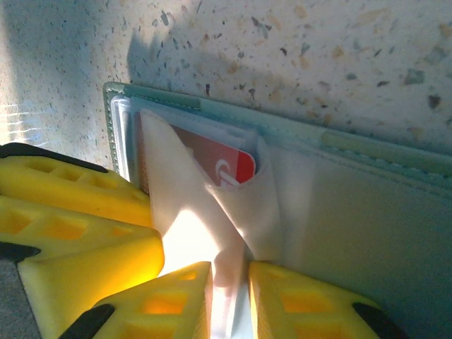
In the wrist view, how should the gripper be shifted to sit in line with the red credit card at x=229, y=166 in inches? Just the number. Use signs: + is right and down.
[+0.0, -1.4]
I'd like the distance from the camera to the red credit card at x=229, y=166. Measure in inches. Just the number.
3.4
